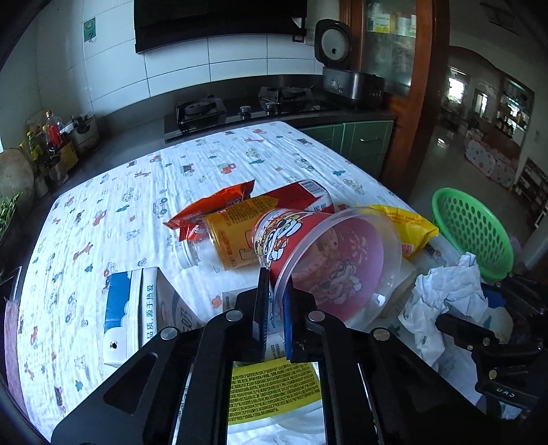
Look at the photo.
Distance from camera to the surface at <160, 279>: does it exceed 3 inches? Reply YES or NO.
YES
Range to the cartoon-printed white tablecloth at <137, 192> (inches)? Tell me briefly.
Looks like 14.1 inches.
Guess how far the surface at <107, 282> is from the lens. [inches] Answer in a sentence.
It's 8.3 inches away.
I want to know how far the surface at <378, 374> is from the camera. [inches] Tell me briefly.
Approximately 1.8 inches.
